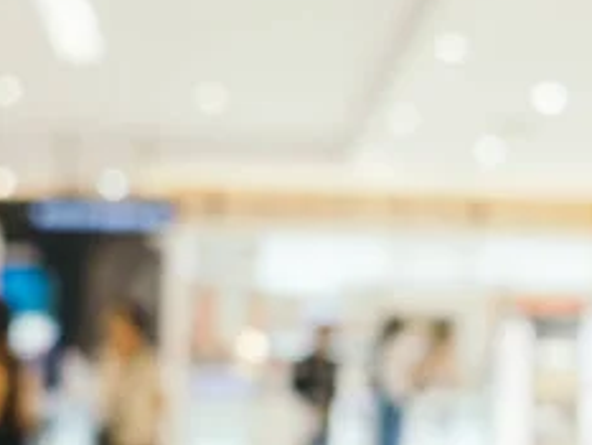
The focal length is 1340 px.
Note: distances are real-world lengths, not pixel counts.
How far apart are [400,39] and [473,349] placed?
7559 millimetres

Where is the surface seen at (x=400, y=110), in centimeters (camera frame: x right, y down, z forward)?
(82, -88, 1075)

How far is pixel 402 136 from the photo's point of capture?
12.0 metres

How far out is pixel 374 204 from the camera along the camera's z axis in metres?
15.4

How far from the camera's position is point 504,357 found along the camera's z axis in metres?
7.23

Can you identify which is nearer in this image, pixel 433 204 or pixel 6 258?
pixel 6 258

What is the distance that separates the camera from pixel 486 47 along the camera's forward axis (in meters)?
8.64

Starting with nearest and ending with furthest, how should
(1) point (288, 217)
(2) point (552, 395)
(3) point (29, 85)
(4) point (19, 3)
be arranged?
(2) point (552, 395) < (4) point (19, 3) < (3) point (29, 85) < (1) point (288, 217)

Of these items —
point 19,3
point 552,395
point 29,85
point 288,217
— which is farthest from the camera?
point 288,217

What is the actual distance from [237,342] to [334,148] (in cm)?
389

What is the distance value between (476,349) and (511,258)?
1135mm

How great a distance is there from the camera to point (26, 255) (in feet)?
42.0

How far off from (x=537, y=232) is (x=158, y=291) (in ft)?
16.1

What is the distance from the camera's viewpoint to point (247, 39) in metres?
8.89

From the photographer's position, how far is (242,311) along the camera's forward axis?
51.3ft

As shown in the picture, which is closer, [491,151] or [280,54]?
[280,54]

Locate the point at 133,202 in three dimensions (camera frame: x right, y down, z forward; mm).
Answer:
(-1484, -183, 12266)

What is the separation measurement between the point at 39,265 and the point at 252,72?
392 centimetres

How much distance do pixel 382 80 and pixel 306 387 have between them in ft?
8.74

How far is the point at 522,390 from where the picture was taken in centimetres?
695

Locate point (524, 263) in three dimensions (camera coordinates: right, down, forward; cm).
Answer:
(265, 48, 1565)

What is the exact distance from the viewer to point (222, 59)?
9.48 meters

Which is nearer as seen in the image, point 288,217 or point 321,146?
point 321,146
